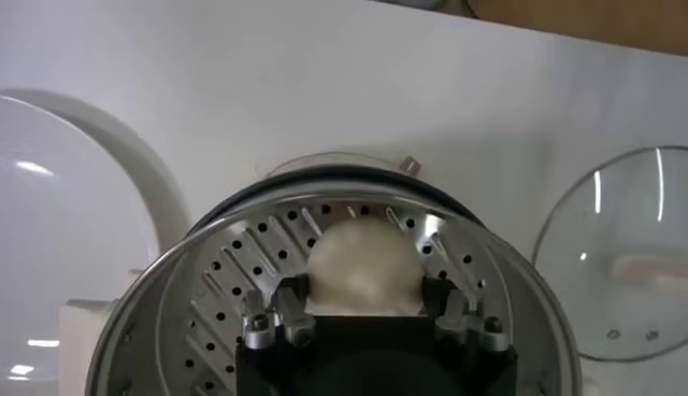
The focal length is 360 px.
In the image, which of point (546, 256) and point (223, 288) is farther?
point (546, 256)

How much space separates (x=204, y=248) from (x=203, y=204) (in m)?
0.143

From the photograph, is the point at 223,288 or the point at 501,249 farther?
the point at 223,288

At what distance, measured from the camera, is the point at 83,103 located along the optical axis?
358 millimetres

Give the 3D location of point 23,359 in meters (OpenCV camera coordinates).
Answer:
(-0.379, 0.184, 0.414)

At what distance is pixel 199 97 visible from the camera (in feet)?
1.198

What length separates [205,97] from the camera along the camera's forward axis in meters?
0.366

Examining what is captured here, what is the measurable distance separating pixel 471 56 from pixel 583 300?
1.114 ft

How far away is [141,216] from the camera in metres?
0.378

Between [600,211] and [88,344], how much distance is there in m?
0.530

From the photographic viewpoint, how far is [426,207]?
0.701ft

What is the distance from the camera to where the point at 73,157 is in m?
0.363

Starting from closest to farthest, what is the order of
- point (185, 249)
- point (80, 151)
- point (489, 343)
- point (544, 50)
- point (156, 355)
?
point (489, 343)
point (185, 249)
point (156, 355)
point (80, 151)
point (544, 50)

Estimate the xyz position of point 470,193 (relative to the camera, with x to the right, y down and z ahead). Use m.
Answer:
(0.146, -0.011, 0.425)

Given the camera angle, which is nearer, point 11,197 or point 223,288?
point 223,288

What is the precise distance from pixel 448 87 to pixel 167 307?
0.350 m

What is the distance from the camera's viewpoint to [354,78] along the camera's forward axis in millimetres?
384

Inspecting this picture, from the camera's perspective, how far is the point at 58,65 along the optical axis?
1.145 feet

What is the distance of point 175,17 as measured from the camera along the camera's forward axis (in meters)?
0.347

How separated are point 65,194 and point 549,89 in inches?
21.64

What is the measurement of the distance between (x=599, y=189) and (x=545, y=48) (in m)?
0.183

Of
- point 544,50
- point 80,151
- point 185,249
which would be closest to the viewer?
point 185,249

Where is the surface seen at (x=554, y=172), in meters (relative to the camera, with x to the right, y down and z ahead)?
(0.250, -0.036, 0.429)
